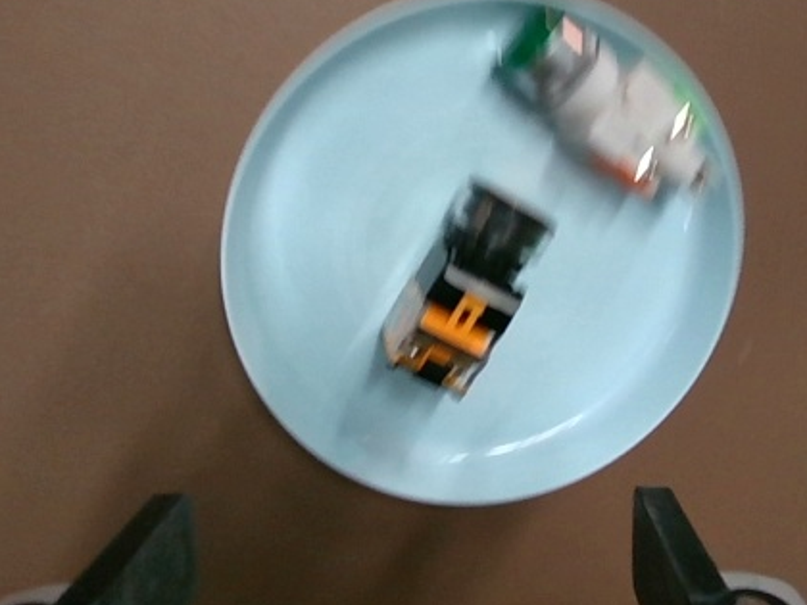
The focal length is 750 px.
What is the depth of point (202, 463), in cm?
27.1
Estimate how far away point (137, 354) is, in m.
0.259
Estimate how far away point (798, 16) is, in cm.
28.2
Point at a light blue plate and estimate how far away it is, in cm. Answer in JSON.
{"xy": [358, 154], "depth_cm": 25.7}
